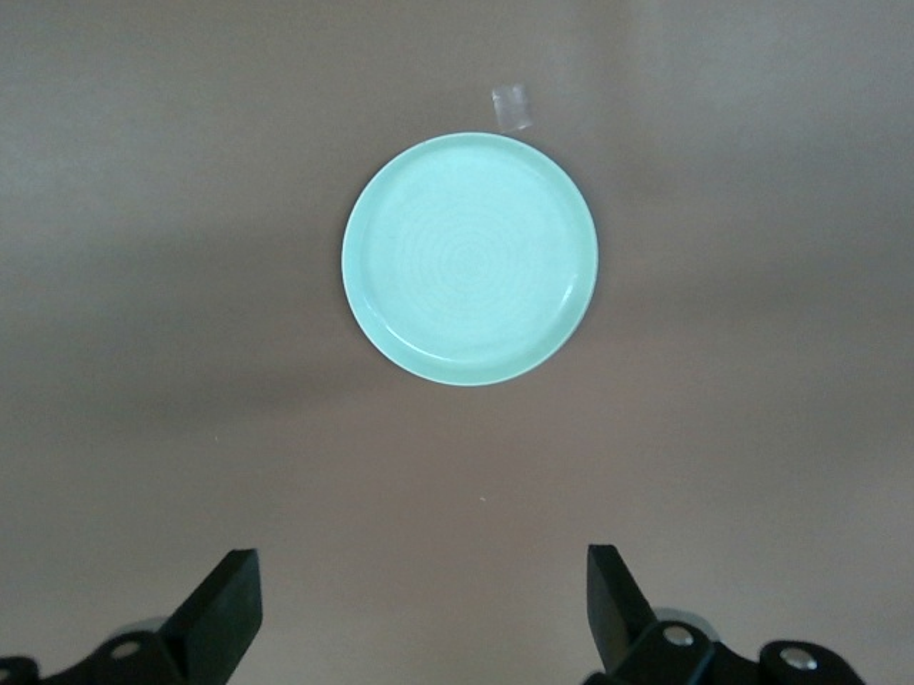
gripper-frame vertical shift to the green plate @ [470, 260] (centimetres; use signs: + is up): +10.6
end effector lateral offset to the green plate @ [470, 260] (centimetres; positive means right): +1.7
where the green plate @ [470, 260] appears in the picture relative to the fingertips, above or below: above
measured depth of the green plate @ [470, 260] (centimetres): 41.6
